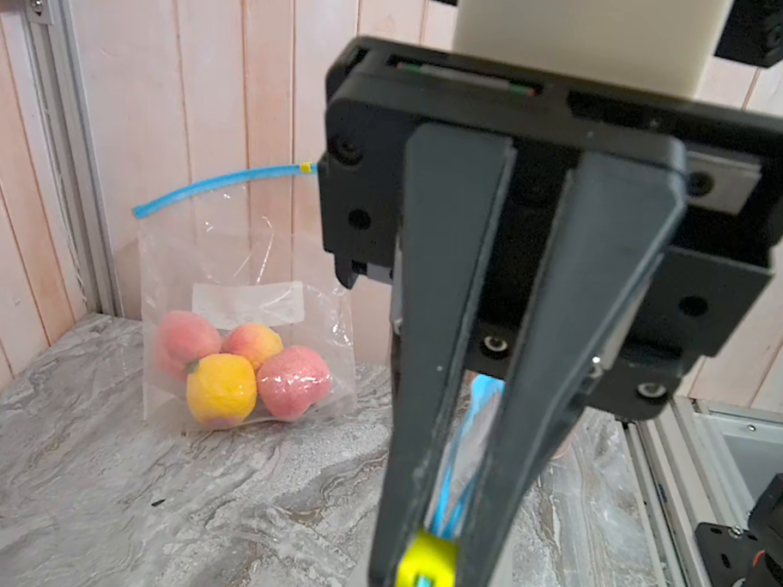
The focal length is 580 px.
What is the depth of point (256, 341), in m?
0.62
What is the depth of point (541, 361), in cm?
9.4
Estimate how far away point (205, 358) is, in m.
0.59
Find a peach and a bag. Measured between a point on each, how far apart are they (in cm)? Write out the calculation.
Peach: at (295, 378), depth: about 59.1 cm
Bag: at (250, 349), depth: about 61.1 cm
Difference across the image: about 5.8 cm
Depth difference = 61.1 - 59.1 = 2.0 cm
Straight-line distance = sqrt(difference across the image^2 + depth difference^2) = sqrt(5.8^2 + 2.0^2) = 6.1 cm
